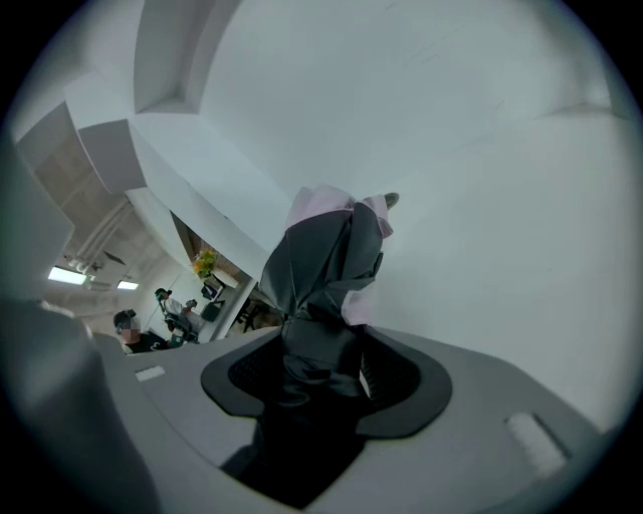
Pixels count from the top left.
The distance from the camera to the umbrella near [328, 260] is 9.7 centimeters.
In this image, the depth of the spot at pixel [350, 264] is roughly 9.9 centimeters.
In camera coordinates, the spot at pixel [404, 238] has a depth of 18.4 centimeters.
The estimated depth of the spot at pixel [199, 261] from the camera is 82.7 centimeters.
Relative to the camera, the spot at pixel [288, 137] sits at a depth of 30.6 centimeters.
